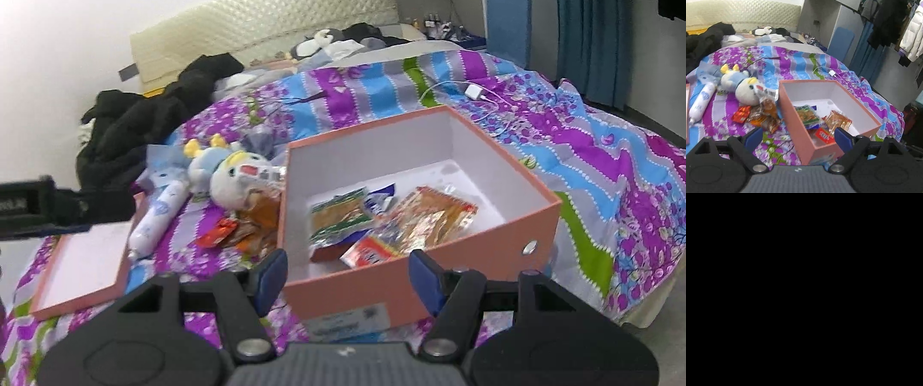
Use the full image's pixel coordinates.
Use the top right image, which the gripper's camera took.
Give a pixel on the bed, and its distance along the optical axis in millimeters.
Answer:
(781,61), 831 millimeters

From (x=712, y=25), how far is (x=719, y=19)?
831mm

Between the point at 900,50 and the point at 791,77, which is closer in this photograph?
the point at 791,77

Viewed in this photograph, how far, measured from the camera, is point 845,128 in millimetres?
489

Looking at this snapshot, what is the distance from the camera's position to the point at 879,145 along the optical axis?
0.086m

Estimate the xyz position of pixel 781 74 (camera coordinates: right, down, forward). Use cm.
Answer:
(-14.5, -14.2, 83.0)

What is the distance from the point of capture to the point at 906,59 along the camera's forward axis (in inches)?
52.91

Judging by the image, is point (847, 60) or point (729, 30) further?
point (847, 60)

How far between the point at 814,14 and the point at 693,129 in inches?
94.56

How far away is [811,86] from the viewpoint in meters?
0.641

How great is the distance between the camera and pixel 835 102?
0.702 metres

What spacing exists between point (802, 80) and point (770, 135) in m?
0.289

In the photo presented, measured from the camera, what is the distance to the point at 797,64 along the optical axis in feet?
2.914

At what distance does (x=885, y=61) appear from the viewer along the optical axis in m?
2.101

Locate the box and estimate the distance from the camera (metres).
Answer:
(792, 114), 0.428 metres

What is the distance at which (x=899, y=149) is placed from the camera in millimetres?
70

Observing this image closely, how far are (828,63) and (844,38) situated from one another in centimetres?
105.9

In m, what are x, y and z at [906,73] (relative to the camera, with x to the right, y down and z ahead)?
(1.768, -0.405, 1.747)

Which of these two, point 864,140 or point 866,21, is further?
point 866,21
